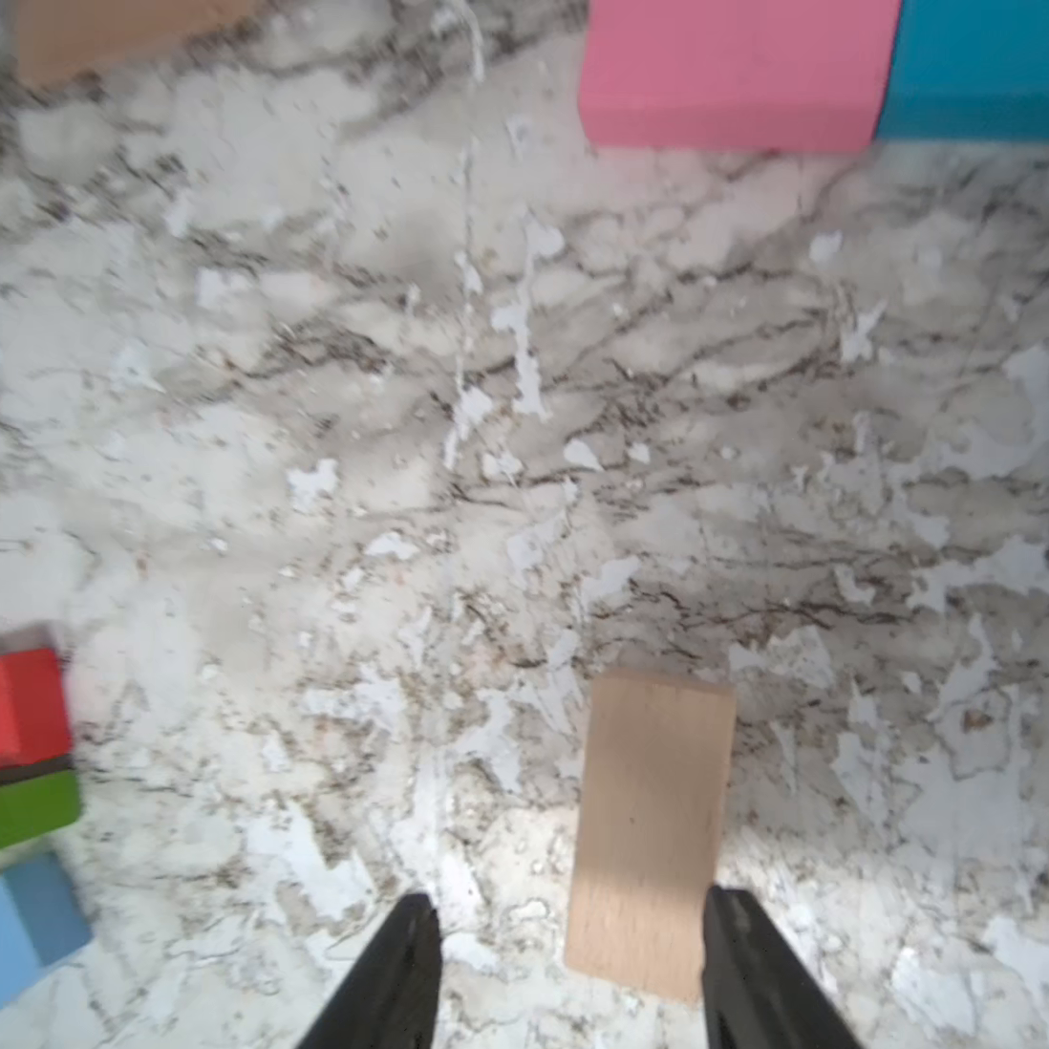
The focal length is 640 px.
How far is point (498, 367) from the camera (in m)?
0.155
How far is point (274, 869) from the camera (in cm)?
17.2
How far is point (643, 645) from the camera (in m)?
0.146
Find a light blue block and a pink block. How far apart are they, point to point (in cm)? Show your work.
Light blue block: pixel (1002, 69), depth ≈ 11.6 cm
Pink block: pixel (702, 74), depth ≈ 12.9 cm
Difference in the image plane ≈ 5.2 cm
Depth difference = 12.9 - 11.6 = 1.3 cm
Distance = √(difference in the image plane² + depth difference²) = √(5.2² + 1.3²) = 5.4 cm
